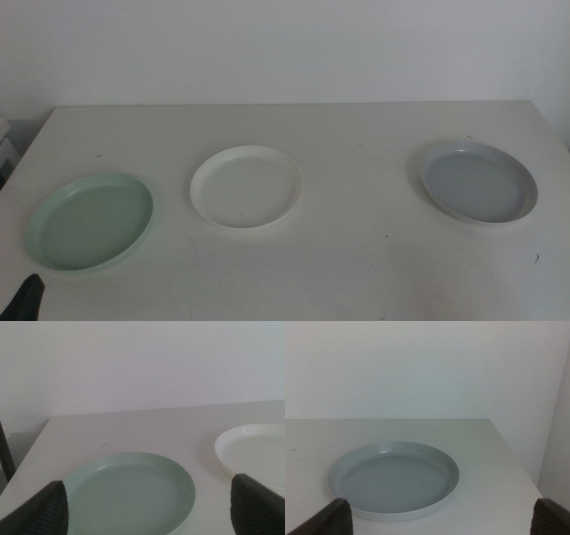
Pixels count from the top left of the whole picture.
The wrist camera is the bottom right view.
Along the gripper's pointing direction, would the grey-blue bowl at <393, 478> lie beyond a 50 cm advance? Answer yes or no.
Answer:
no
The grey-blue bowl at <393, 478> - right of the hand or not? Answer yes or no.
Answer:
no
